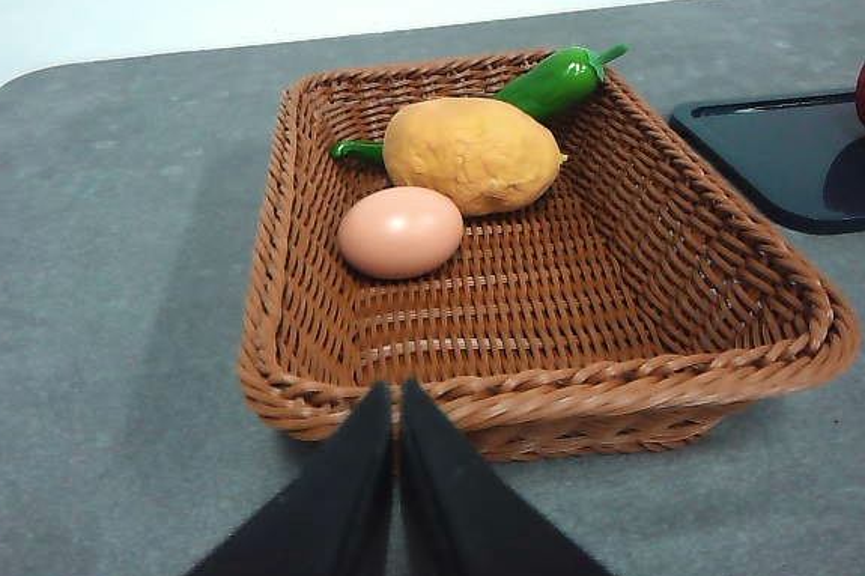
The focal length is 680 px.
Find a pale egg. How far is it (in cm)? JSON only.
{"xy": [400, 232], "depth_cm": 30.9}
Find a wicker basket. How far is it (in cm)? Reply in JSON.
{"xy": [746, 310], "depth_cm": 24.9}
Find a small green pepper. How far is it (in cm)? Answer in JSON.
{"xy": [552, 81], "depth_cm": 38.6}
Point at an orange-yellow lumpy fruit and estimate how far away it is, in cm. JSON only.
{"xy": [471, 154], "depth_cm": 33.6}
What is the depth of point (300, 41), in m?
0.69
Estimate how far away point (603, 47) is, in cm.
62.4
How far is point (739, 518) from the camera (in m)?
0.23
